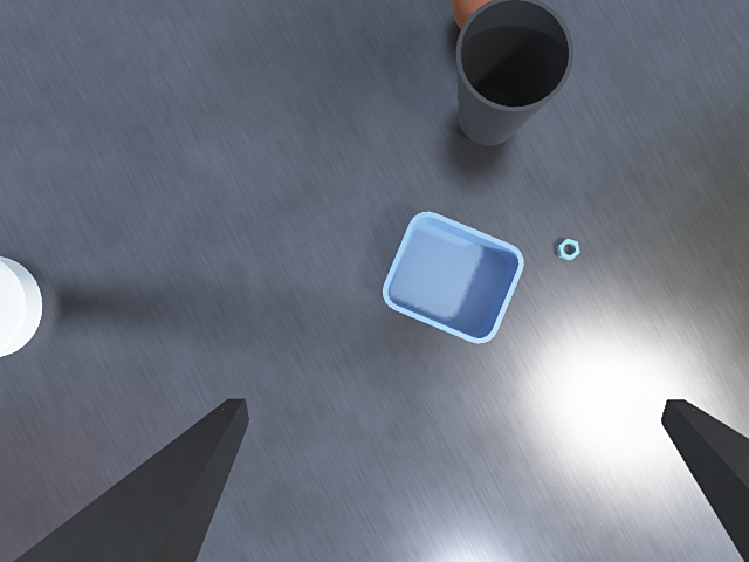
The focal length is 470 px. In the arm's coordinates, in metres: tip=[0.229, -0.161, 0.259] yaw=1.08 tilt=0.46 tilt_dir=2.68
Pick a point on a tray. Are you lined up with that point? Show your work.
Tray: pixel (453, 278)
Going straight down, the gripper lands at: (427, 321)
Error right in the image: about 0.023 m
Error up in the image: about 0.035 m
Image right, in the arm's axes = (cos(yaw), sin(yaw)) = (cos(1.08), sin(1.08)) = (0.471, 0.882)
Image up, in the arm's axes = (-sin(yaw), cos(yaw)) = (-0.882, 0.471)
Move = error right * image right + error up * image up = 0.023 * (0.471, 0.882) + 0.035 * (-0.882, 0.471) = (-0.020, 0.037) m
Goal = tip + move = (0.229, -0.161) + (-0.020, 0.037) = (0.209, -0.124) m
Length of the move = sqrt((-0.020)^2 + 0.037^2) = 0.042 m
Lined up (within 0.02 m)? 0.042 >= 0.02, so no
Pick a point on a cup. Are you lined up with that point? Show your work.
Cup: pixel (509, 67)
Going straight down, the gripper lands at: (427, 321)
Error right in the image: about 0.065 m
Error up in the image: about 0.203 m
Image right, in the arm's axes = (cos(yaw), sin(yaw)) = (cos(1.08), sin(1.08)) = (0.471, 0.882)
Image up, in the arm's axes = (-sin(yaw), cos(yaw)) = (-0.882, 0.471)
Move = error right * image right + error up * image up = 0.065 * (0.471, 0.882) + 0.203 * (-0.882, 0.471) = (-0.148, 0.153) m
Goal = tip + move = (0.229, -0.161) + (-0.148, 0.153) = (0.081, -0.008) m
Length of the move = sqrt((-0.148)^2 + 0.153^2) = 0.213 m
Lined up (within 0.02 m)? 0.213 >= 0.02, so no
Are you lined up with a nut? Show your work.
Nut: pixel (572, 245)
Going straight down, the gripper lands at: (427, 321)
Error right in the image: about 0.126 m
Error up in the image: about 0.063 m
Image right, in the arm's axes = (cos(yaw), sin(yaw)) = (cos(1.08), sin(1.08)) = (0.471, 0.882)
Image up, in the arm's axes = (-sin(yaw), cos(yaw)) = (-0.882, 0.471)
Move = error right * image right + error up * image up = 0.126 * (0.471, 0.882) + 0.063 * (-0.882, 0.471) = (0.004, 0.141) m
Goal = tip + move = (0.229, -0.161) + (0.004, 0.141) = (0.233, -0.020) m
Length of the move = sqrt(0.004^2 + 0.141^2) = 0.141 m
Lined up (within 0.02 m)? 0.141 >= 0.02, so no
